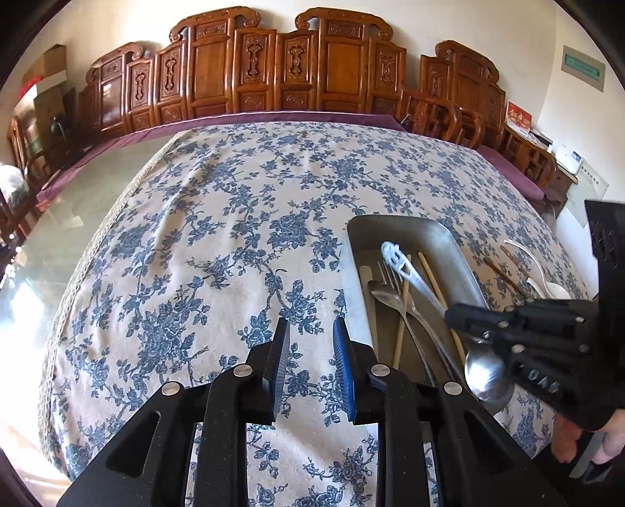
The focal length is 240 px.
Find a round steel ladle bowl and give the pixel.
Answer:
[484,371]

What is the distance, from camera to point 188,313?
0.21m

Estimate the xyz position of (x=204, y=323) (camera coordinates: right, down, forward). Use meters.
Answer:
(-0.102, 0.055, 0.207)

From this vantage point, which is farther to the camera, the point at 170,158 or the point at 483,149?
the point at 483,149

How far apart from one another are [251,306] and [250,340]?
0.03 meters

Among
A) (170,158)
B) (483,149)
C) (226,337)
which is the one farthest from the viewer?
(483,149)

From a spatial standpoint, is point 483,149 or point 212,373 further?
point 483,149

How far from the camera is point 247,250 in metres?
0.27

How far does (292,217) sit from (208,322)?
17.1 centimetres

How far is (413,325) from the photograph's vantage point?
216mm

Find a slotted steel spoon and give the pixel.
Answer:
[395,256]

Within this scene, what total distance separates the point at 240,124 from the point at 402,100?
955mm

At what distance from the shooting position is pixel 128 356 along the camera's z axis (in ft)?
0.56

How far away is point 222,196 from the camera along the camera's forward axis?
33.6 centimetres

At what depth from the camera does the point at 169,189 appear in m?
0.34

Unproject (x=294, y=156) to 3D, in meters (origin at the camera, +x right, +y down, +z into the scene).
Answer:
(-0.035, -0.212, 0.431)

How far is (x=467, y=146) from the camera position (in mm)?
735

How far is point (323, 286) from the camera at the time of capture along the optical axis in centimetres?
24.4

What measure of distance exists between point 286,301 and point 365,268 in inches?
3.49
